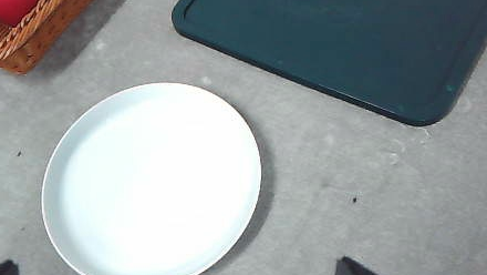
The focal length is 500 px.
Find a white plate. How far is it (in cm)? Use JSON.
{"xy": [152, 179], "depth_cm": 42.2}
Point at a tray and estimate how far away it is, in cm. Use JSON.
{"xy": [381, 29], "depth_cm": 43.6}
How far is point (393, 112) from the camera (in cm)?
39.5
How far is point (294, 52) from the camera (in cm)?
44.5
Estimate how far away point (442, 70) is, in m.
0.41
